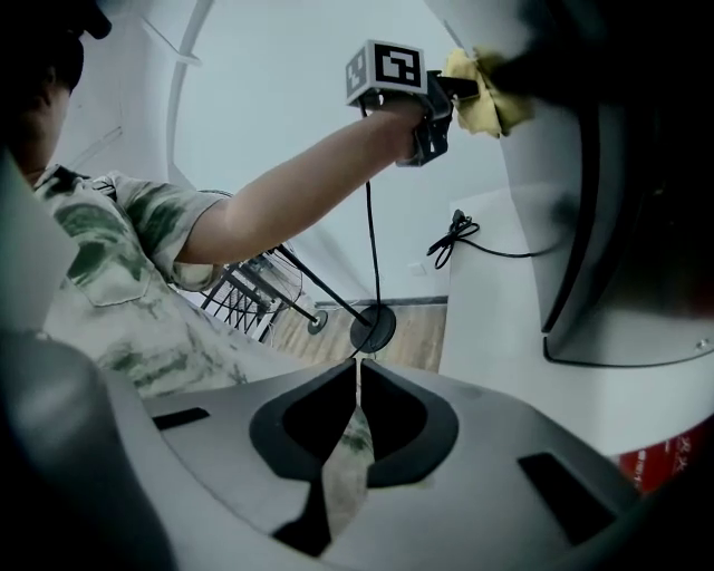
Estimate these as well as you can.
Of pixel (321, 229) and pixel (511, 300), the one nearer the lens is pixel (511, 300).
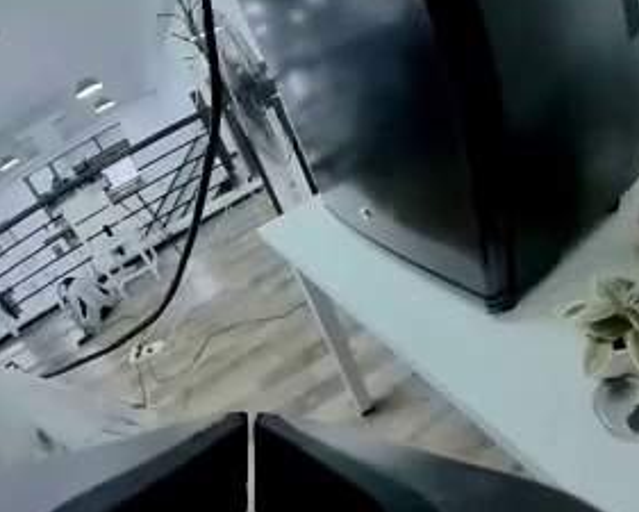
Of pixel (255, 358) and pixel (237, 319), the one nearer the lens is pixel (255, 358).
